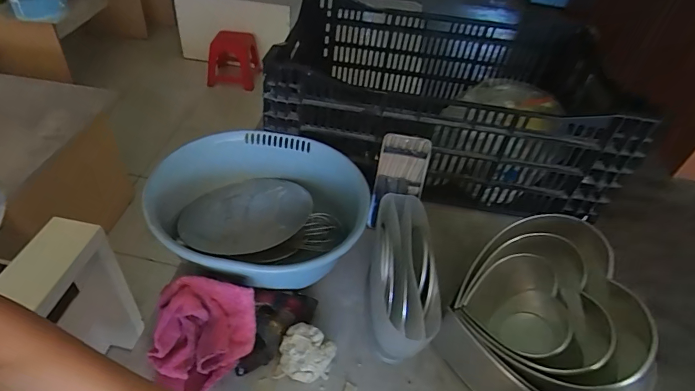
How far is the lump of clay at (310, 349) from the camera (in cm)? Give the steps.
Edges: (306, 323), (306, 383)
Real span: about 7.5 cm
Apparent span = 383 - 323 = 60 px
Focal length: about 410 px
Depth = focal length * real span / apparent span = 410 * 7.5 / 60 = 51.2 cm
